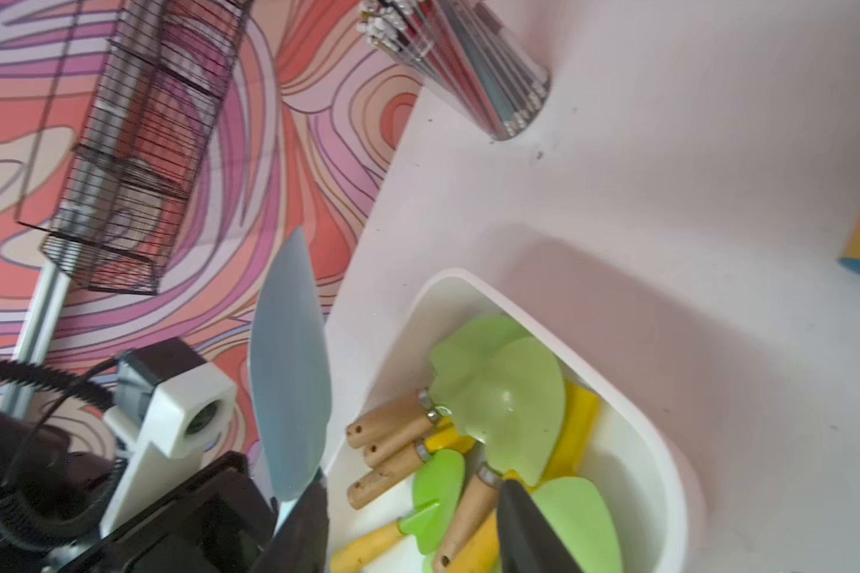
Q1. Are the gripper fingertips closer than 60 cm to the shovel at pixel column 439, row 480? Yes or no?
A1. Yes

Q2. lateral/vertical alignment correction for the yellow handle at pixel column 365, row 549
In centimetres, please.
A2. Left by 4.5 cm; down by 30.2 cm

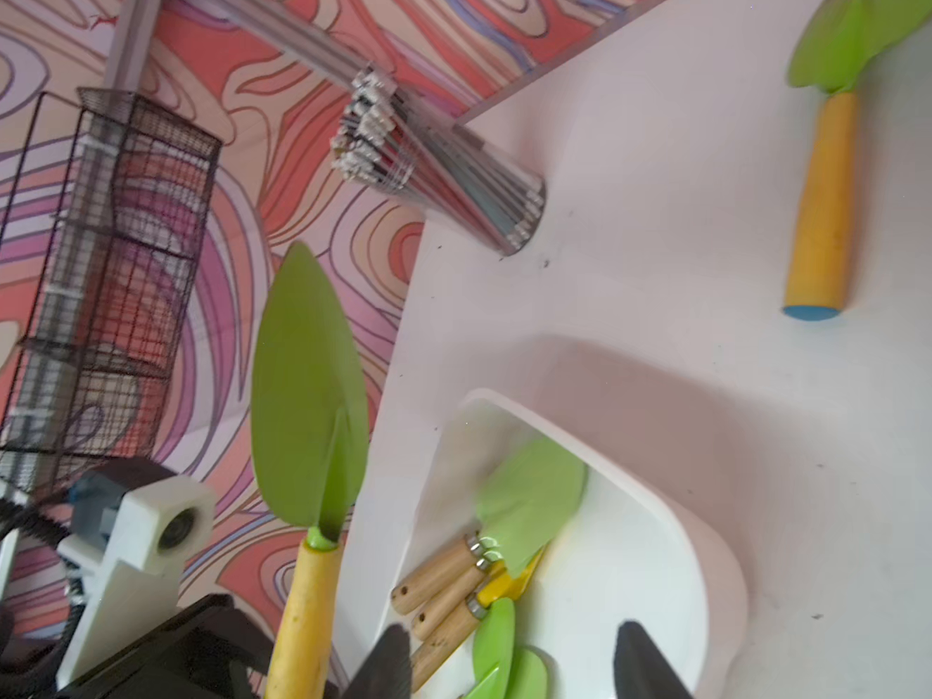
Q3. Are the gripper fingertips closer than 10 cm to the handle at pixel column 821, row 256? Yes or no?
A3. No

